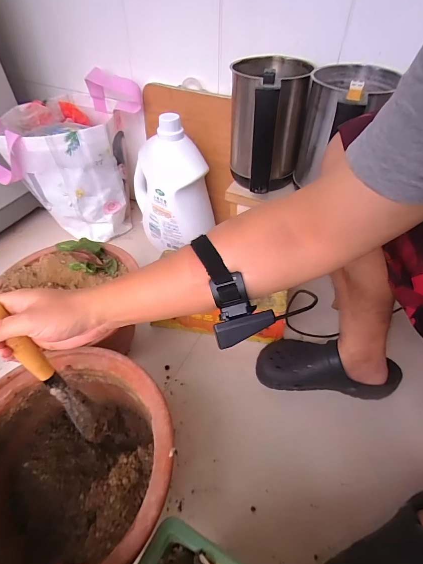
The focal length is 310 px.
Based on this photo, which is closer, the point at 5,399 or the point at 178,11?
the point at 5,399

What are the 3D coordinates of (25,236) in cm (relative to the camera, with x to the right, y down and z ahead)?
(-56.2, -14.0, 94.0)

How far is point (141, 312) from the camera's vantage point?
0.351 meters

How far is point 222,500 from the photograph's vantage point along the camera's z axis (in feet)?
1.710

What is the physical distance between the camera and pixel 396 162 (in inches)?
9.04

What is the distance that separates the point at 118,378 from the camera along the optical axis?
0.479 m

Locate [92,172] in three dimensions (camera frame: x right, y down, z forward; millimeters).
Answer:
(-306, -284, 792)

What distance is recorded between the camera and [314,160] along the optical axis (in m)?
0.559

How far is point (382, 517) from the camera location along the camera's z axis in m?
0.502

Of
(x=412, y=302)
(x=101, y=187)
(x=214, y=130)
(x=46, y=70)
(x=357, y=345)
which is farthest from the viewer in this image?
(x=46, y=70)

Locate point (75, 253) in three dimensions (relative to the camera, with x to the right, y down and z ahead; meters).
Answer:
(-0.266, -0.057, 0.611)

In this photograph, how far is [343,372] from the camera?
585 millimetres

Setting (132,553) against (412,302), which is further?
(412,302)

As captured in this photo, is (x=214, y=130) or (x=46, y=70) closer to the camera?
(x=214, y=130)

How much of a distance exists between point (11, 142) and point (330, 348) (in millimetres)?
843

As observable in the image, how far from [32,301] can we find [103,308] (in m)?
0.070

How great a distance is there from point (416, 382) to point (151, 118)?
0.843m

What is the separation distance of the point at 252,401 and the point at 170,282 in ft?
1.282

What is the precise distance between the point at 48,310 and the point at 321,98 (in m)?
0.502

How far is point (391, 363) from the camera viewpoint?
0.598 m

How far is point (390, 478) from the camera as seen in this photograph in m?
0.541

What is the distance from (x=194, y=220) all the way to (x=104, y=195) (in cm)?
28.0

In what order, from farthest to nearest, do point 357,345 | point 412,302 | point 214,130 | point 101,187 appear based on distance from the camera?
point 101,187 > point 214,130 > point 357,345 > point 412,302
